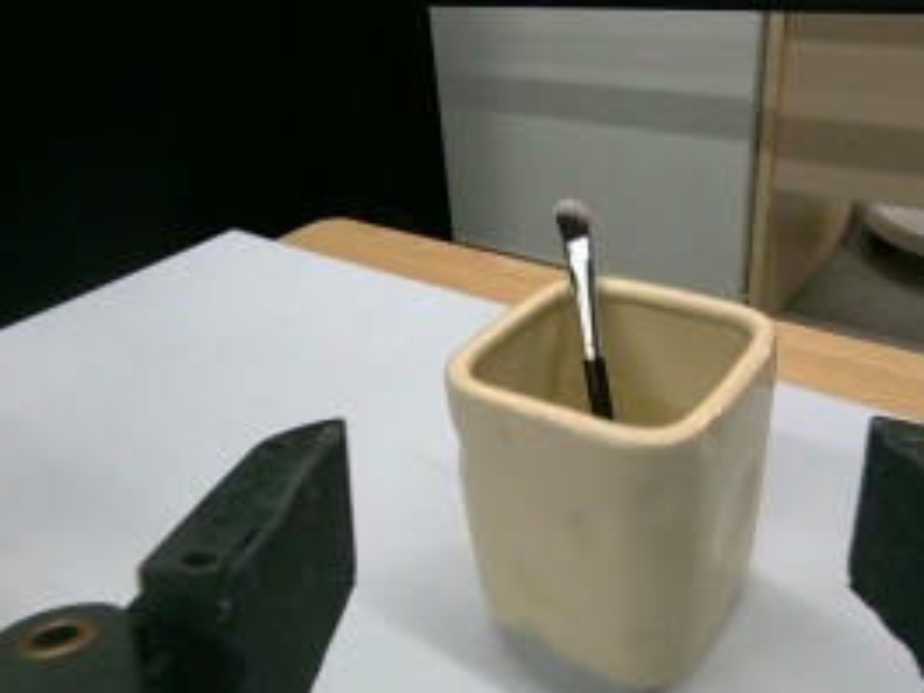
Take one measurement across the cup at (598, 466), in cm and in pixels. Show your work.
Physical span: about 12.7 cm
Edge pixels: (574, 664), (622, 282)
Apparent span = sqrt((622 - 574)^2 + (664 - 282)^2) = 385 px
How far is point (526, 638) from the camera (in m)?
0.271
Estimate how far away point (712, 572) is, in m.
0.230
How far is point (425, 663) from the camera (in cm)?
26.7
